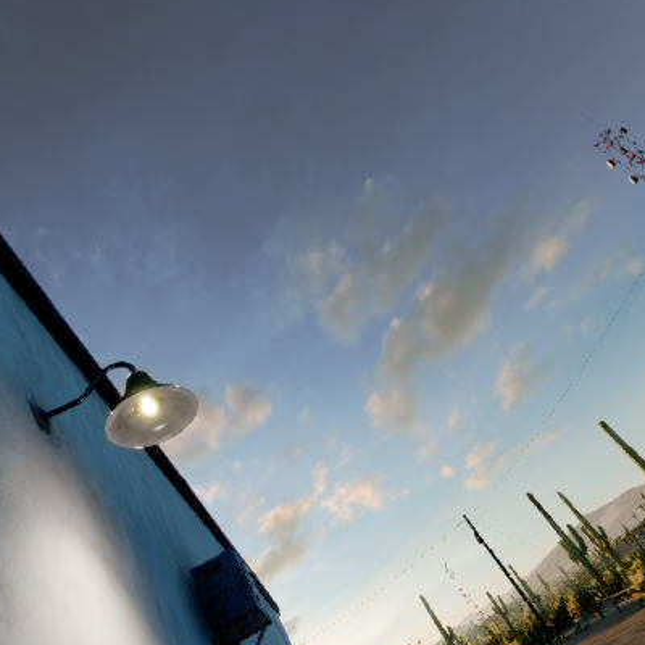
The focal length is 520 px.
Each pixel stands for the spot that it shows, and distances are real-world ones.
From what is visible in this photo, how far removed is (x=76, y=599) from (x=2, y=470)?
578 millimetres

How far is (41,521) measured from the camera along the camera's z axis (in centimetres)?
197

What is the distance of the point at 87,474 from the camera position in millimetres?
2871

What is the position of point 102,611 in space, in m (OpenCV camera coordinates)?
(-0.94, 1.25, 2.08)

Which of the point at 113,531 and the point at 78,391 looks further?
the point at 78,391

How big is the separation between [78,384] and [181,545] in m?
1.82

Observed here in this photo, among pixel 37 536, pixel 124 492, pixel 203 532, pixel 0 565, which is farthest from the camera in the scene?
pixel 203 532

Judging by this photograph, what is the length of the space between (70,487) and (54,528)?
0.46 metres

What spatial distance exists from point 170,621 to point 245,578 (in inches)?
47.1

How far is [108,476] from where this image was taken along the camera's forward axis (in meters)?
3.30

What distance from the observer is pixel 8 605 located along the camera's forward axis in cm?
145

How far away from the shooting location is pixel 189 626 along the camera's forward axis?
335 cm

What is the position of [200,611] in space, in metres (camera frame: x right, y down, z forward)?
(-0.99, 2.35, 3.91)

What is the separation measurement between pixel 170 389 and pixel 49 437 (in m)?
0.68

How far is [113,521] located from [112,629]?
0.88m

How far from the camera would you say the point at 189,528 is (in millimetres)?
5465

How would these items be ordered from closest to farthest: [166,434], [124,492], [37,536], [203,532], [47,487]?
1. [37,536]
2. [47,487]
3. [166,434]
4. [124,492]
5. [203,532]

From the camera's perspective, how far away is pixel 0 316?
111 inches

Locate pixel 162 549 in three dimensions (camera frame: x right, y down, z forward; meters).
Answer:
(-1.21, 1.73, 3.72)

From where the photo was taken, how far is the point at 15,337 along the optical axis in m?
2.87

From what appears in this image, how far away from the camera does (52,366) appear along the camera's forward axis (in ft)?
10.9

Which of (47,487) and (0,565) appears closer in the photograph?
(0,565)

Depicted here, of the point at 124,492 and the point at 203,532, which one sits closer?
the point at 124,492
